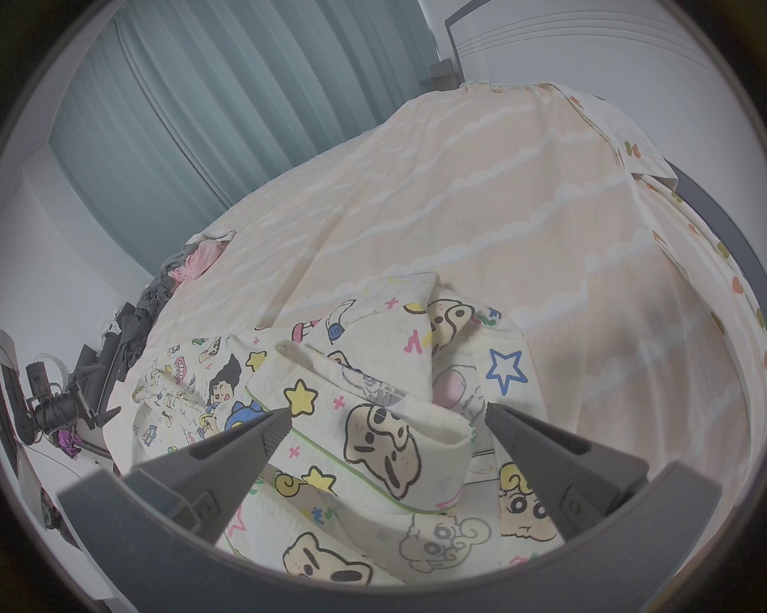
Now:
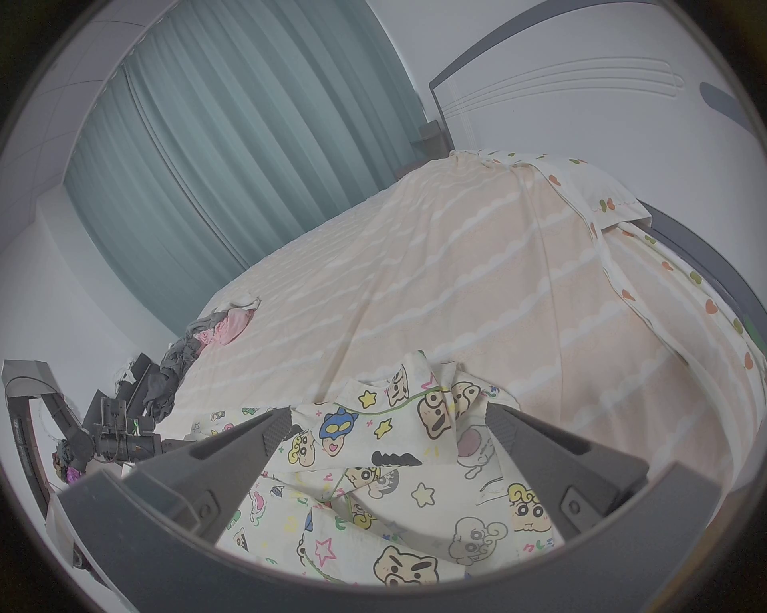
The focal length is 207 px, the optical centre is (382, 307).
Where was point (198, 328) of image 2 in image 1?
[172, 265]
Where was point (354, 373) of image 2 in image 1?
[310, 293]
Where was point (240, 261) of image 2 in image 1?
[225, 201]
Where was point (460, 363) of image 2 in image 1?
[444, 281]
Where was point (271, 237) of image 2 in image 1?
[258, 174]
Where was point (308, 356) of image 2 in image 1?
[266, 279]
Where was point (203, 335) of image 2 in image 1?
[177, 272]
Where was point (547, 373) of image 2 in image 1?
[568, 302]
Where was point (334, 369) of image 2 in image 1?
[289, 290]
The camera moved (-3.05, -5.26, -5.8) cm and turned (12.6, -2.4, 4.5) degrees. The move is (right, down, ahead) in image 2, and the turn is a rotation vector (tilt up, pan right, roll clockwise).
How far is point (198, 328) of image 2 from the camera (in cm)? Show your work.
Same point in image 1: (172, 265)
Lens distortion: too large to triangulate
Estimated depth ≈ 65.6 cm
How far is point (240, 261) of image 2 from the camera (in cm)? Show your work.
Same point in image 1: (225, 201)
Lens distortion: too large to triangulate
Estimated depth ≈ 149.3 cm
